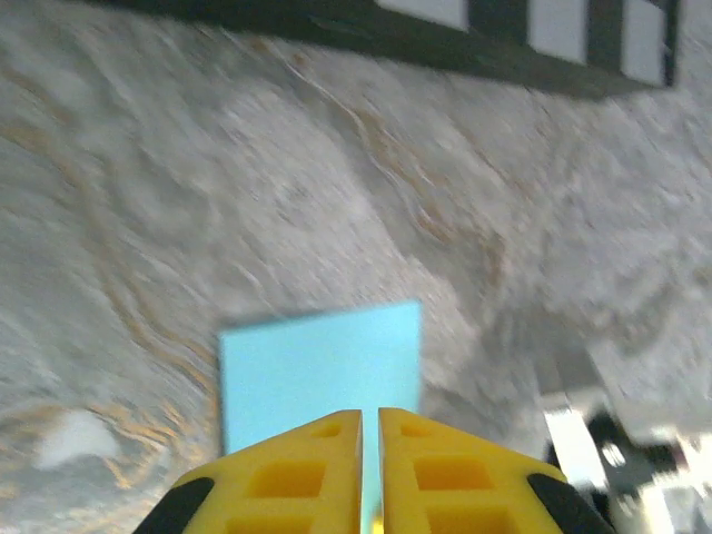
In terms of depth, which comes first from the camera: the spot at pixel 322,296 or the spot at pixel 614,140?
the spot at pixel 322,296
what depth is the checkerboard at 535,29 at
17.7 cm
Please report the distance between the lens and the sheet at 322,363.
18.2 cm
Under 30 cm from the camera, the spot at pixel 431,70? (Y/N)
Y
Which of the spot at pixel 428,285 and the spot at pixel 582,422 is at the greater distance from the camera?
the spot at pixel 428,285
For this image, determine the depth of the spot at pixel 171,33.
13.8 cm
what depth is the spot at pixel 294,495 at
6.9 cm
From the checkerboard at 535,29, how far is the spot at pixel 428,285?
11.9 cm
